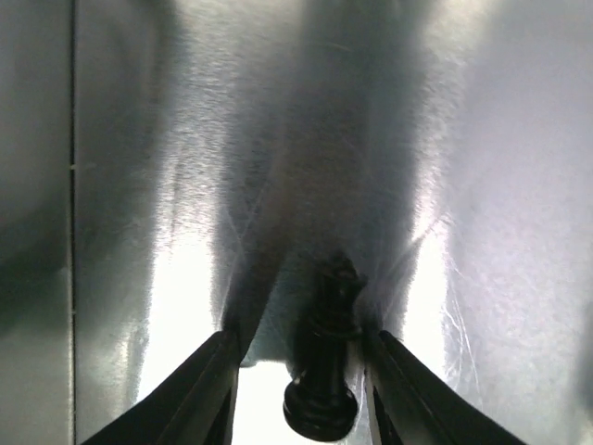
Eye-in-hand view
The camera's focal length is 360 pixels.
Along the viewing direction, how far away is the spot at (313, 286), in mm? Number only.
93
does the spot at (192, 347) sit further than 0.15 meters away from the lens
No
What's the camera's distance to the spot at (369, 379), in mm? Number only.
88
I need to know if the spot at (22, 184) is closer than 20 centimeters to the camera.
Yes
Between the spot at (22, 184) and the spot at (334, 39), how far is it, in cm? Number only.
8.5
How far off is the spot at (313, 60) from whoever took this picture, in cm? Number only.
8.2
